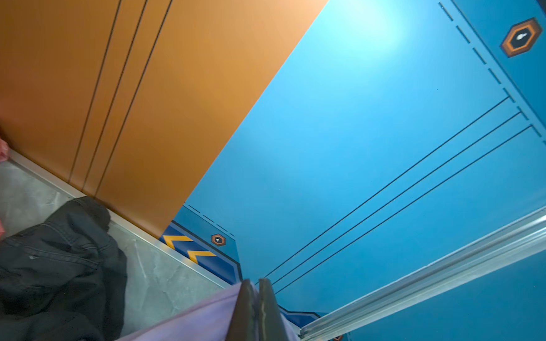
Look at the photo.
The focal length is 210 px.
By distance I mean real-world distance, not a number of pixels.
**Straight-line distance, the spot at (37, 130) to the spot at (64, 237)? Tell me briefly.**
About 29.6 cm.

**The spot at (19, 36) or the spot at (37, 130): which one is nearer the camera? Tell me briefly.**
The spot at (19, 36), I think.

**Along the viewing direction, how far away is the spot at (466, 340)? Tell me briefly.**
The depth is 47.2 cm.

**Which is farther from the spot the photo was taken from, the spot at (459, 137) or the spot at (64, 237)? Tell me briefly.**
The farther one is the spot at (459, 137).

**What's the camera's distance to the spot at (436, 81)? Tell me briefly.**
About 37.5 cm.

**I want to know how far the spot at (7, 255) is from the camera. Tell me briefly.**
It's about 31.0 cm away.

